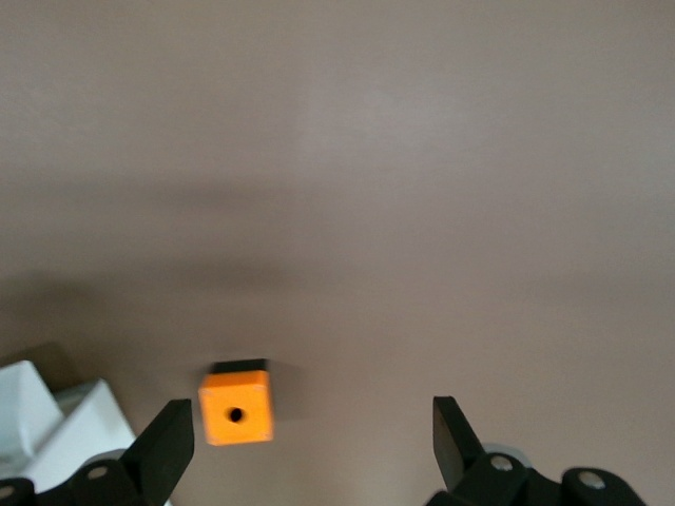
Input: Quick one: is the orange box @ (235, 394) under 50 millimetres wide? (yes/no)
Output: no
